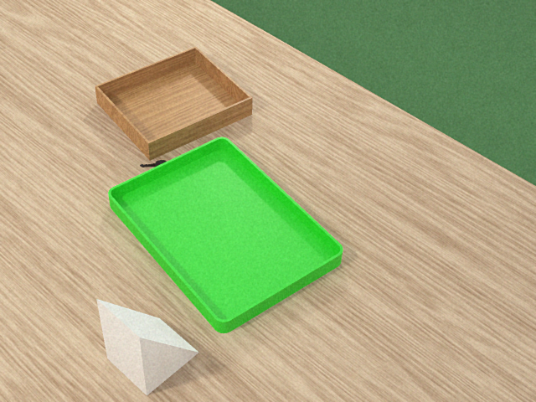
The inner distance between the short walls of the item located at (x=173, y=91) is 19 centimetres.
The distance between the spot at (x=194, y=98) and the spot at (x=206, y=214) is 27 centimetres.
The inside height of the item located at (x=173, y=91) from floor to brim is 3 centimetres.
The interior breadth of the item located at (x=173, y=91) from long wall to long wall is 16 centimetres.
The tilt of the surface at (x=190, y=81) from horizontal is 0°.
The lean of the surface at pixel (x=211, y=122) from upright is 0°.
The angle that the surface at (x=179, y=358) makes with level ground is 90°.
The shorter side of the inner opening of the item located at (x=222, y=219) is 21 centimetres.
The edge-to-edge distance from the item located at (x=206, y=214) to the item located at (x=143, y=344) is 4 centimetres.
